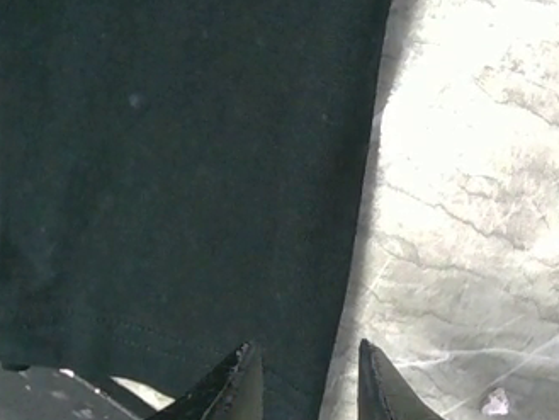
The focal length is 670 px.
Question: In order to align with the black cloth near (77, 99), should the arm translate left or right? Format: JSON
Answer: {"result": "left"}

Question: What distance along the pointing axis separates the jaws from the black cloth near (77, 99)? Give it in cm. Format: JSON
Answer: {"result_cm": 8.1}

